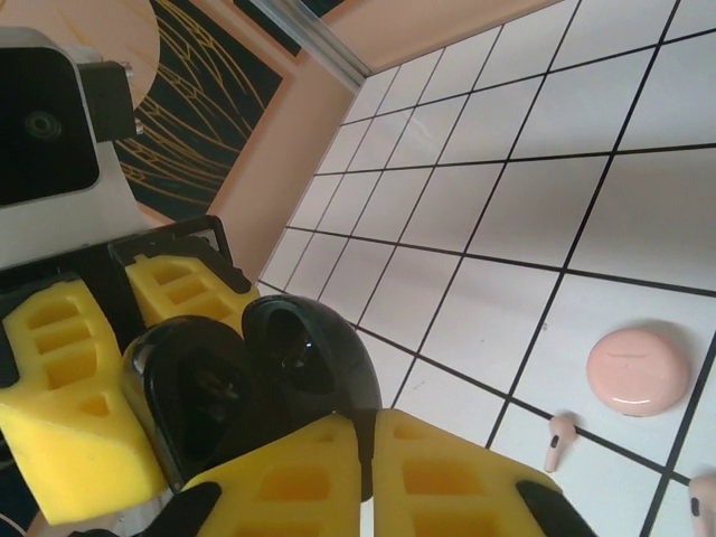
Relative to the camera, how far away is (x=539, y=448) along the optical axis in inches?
10.84

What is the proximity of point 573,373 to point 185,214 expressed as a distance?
24.69 inches

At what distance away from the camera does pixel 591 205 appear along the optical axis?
0.326 meters

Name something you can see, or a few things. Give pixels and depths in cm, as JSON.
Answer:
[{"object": "black charging case", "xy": [257, 380], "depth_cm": 8.8}]

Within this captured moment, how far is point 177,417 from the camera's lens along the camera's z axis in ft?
0.261

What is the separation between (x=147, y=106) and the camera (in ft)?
2.190

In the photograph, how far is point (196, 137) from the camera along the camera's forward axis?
27.97 inches

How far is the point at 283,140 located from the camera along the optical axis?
2.571ft

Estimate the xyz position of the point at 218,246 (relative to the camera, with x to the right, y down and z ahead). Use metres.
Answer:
(-0.056, -0.011, 0.178)

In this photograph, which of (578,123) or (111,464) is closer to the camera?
(111,464)

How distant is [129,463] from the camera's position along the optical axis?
0.082 metres

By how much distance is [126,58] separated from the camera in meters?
0.644

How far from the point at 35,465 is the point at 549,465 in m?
0.262

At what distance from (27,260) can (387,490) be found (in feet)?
0.430

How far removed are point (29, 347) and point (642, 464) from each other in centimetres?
27.5

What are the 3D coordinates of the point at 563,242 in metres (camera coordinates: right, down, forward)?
(0.155, -0.023, 0.331)

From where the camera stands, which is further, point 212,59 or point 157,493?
point 212,59

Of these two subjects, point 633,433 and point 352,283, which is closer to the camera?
point 633,433
